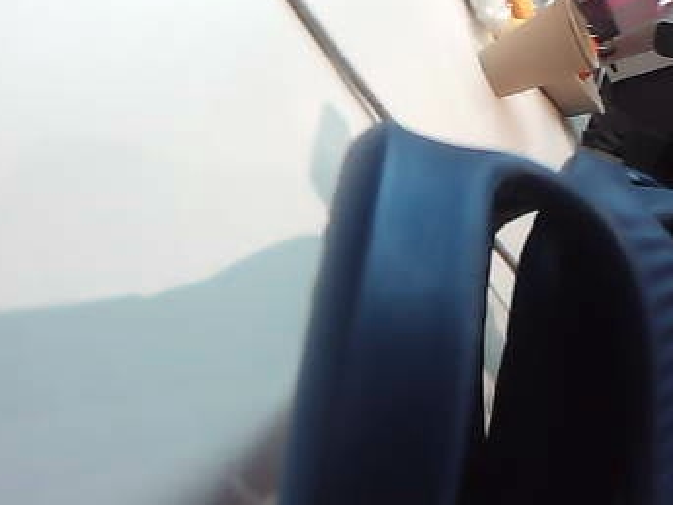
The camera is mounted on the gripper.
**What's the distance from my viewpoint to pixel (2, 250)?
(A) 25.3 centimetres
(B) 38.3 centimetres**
A

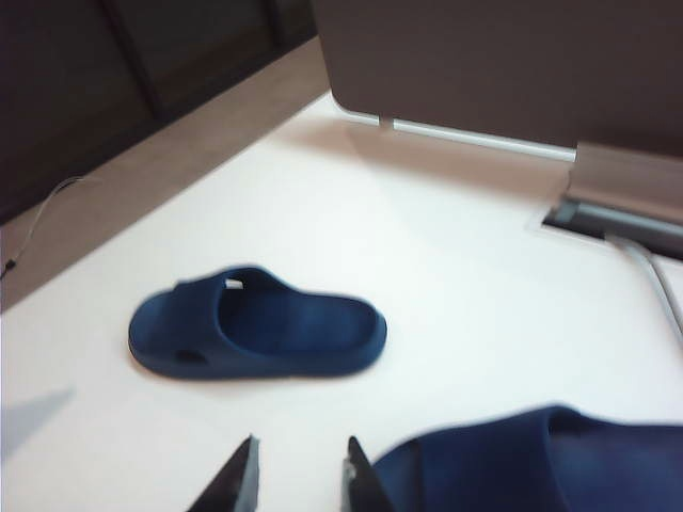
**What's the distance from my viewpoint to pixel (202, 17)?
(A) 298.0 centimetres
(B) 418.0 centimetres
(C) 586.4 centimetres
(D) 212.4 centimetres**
A

